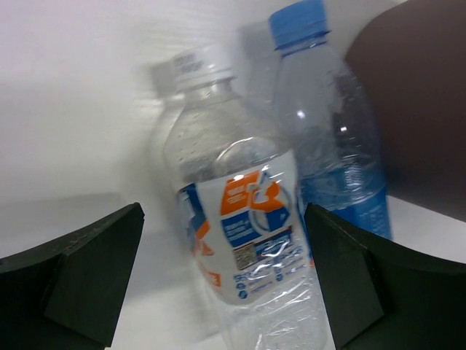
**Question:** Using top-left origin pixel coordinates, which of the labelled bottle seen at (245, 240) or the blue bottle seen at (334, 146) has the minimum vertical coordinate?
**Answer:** the blue bottle

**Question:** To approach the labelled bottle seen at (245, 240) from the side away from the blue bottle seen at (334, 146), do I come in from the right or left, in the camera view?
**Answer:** left

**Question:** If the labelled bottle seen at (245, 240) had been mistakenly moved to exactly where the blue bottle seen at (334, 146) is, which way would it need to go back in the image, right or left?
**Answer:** left

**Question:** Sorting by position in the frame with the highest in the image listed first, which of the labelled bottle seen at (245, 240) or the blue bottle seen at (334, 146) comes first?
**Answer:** the blue bottle

